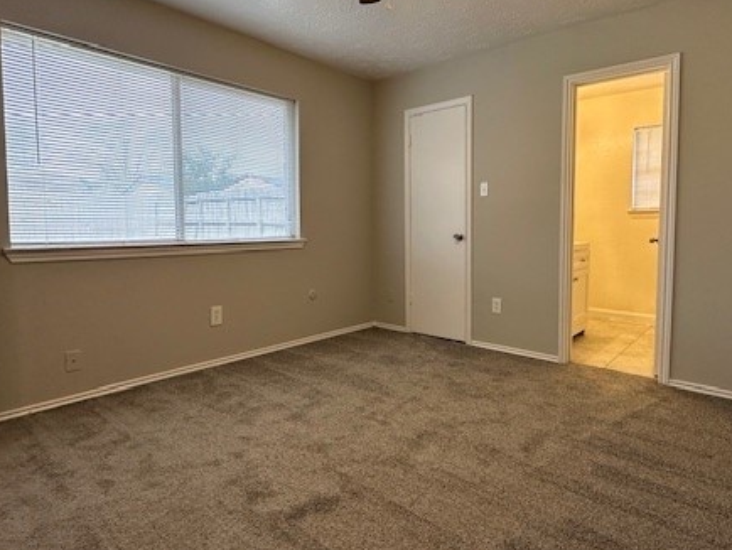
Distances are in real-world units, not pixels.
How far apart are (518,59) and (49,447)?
3.73 meters

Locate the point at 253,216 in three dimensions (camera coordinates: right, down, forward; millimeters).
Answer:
(-871, -482, 3736)

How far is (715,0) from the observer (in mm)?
2311

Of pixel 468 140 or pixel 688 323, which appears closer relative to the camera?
pixel 688 323

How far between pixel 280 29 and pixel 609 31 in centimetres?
232

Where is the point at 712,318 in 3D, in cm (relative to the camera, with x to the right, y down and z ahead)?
(214, 26, 251)

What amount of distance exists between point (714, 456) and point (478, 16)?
2.87m

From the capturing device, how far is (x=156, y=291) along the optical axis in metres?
3.21

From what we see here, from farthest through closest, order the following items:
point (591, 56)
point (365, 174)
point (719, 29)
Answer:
point (365, 174) > point (591, 56) > point (719, 29)

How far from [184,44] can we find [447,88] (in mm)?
2039

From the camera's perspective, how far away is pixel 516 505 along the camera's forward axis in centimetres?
167

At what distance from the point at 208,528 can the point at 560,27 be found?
3.54 metres

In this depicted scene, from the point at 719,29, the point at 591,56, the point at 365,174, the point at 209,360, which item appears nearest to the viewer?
the point at 719,29

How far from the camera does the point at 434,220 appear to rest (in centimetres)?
404

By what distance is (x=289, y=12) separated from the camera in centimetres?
298

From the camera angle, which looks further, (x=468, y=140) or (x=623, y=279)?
(x=623, y=279)

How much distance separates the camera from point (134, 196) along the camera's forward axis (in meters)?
3.09

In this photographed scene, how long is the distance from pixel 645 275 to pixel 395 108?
3.17m

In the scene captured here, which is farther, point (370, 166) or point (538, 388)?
point (370, 166)

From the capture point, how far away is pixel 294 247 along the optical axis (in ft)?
12.9

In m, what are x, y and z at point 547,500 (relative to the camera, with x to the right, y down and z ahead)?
(0.70, 0.86, 1.68)

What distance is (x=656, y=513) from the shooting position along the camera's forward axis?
60.9 inches

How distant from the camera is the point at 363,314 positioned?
4628mm
